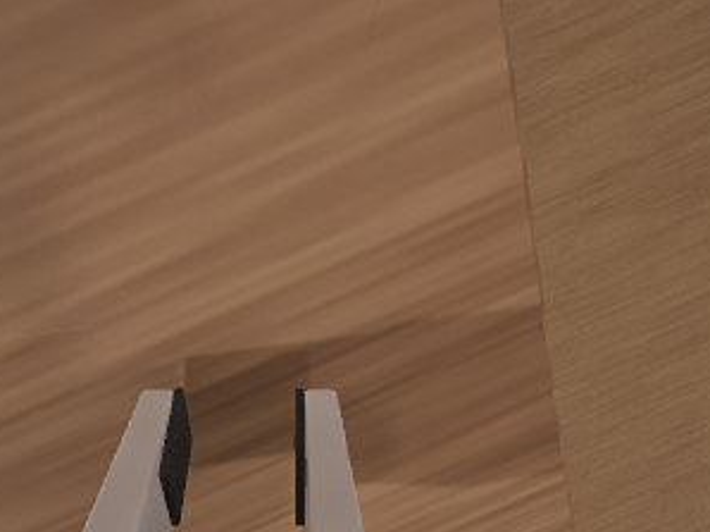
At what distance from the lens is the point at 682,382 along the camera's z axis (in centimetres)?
159.2

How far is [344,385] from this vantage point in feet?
0.459

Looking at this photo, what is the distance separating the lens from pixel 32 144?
0.094 metres

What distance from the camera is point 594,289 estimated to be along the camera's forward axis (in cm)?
133.9

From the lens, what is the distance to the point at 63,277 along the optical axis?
106 mm

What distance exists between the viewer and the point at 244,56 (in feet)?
0.327

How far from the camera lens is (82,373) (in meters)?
0.116

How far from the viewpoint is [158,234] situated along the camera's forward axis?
0.355 feet
